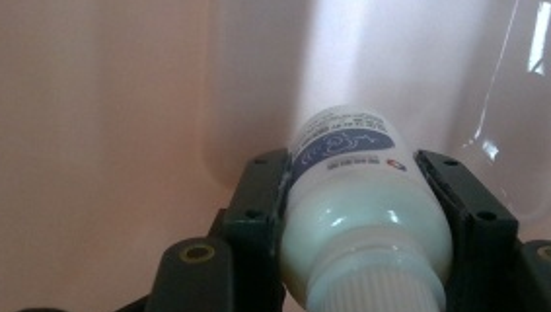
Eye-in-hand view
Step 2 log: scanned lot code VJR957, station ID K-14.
Please tell me whether the surface at 538,149 or the small white bottle seen at 363,227 is farther from the camera. Answer: the surface at 538,149
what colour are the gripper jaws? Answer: The gripper jaws are black.
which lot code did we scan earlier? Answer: The scanned lot code was VJR957.
How far into the scene is the surface at 191,221, counting from the camera? (in inches) Answer: 7.1 inches
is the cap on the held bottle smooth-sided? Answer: No, its side is ridged.
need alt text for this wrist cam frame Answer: A robot gripper holds a capped bottle with a printed label above a pale, glossy surface.
